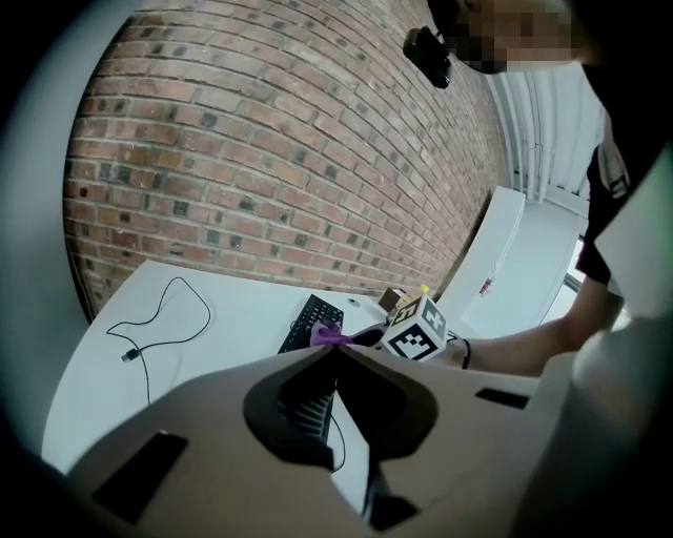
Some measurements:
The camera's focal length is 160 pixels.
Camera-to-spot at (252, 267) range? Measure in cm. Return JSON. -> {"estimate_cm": 47.9}
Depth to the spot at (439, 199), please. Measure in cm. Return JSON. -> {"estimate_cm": 73.2}
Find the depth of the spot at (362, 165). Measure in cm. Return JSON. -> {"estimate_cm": 47.5}
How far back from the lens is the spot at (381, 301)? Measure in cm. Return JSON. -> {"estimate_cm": 73.4}
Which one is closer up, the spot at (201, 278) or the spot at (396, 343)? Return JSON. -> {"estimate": "spot at (396, 343)"}
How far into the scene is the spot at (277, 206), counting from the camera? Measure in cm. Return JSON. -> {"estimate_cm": 42.8}
